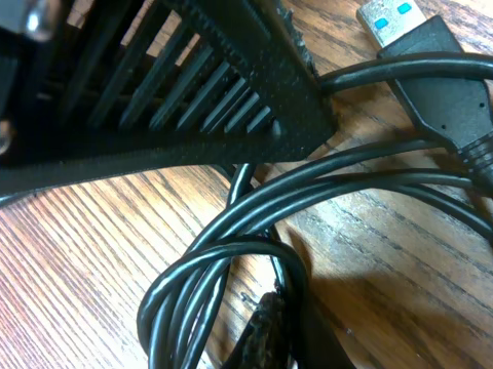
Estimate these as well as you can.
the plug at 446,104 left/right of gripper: right
